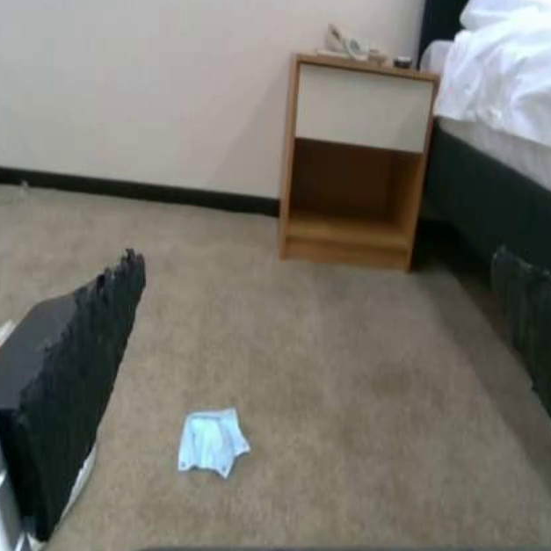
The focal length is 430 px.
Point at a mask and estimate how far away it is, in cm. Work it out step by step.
Location: (213, 443)
Edges: (181, 435), (250, 446)
Size in pixels = √((250 - 181)² + (446 - 435)²) = 70 px
True size ≈ 11.2 cm
Depth = focal length × true size / size in pixels = 430 × 11.2 / 70 = 68.8 cm
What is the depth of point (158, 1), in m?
1.359
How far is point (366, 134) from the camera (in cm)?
118.4
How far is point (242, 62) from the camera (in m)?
1.423
